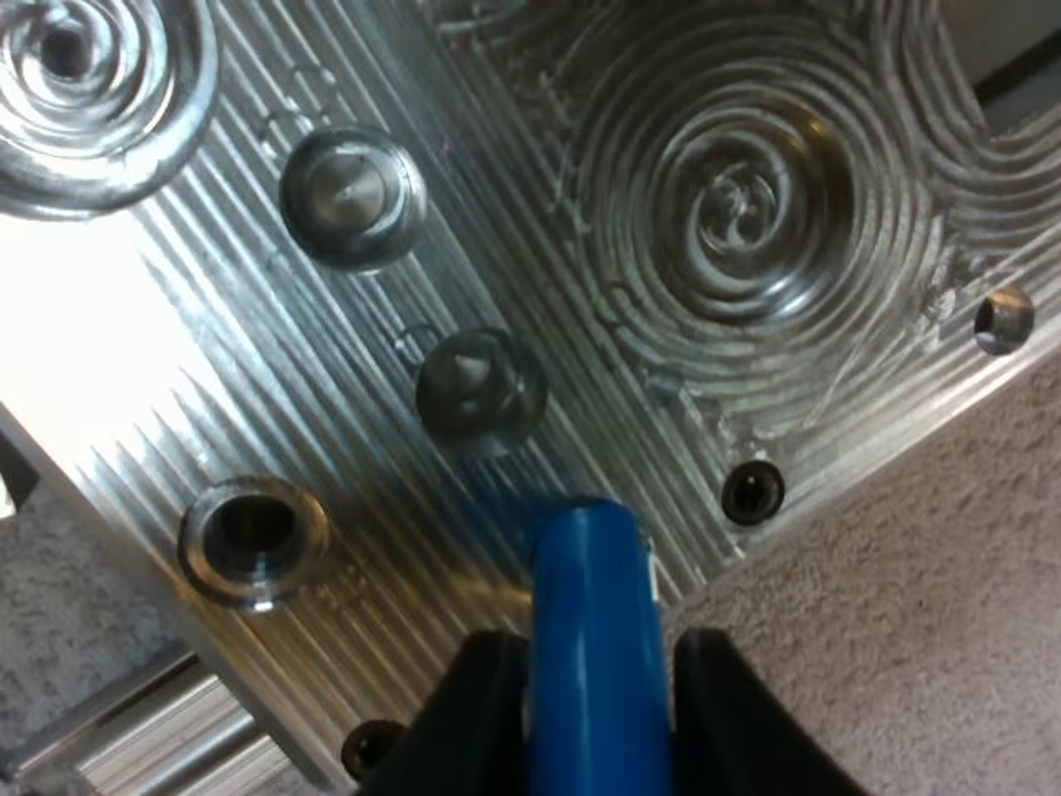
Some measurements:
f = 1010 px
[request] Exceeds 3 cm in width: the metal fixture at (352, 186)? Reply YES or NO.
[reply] NO
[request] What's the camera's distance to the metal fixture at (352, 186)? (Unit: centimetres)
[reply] 12.8 cm
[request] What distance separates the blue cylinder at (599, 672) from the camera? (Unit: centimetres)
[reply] 10.7 cm
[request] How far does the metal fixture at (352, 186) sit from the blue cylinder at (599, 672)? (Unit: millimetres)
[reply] 67 mm
